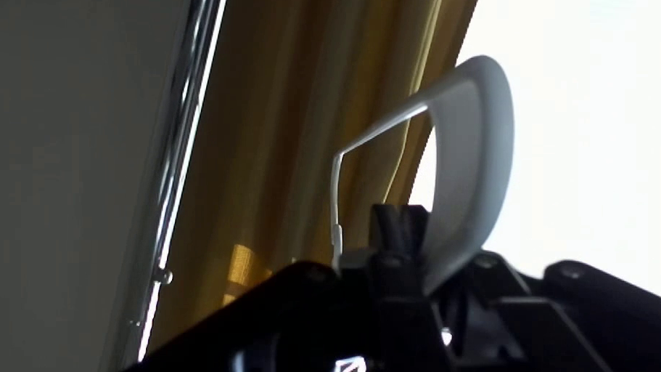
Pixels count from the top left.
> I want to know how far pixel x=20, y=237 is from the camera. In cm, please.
130.0 cm
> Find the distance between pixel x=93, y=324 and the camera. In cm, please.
130.3 cm
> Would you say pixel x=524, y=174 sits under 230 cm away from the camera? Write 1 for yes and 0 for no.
1
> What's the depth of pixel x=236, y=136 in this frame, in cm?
113.8 cm
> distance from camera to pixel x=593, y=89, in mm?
1123 mm
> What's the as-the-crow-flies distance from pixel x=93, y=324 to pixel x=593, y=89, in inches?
49.9 in
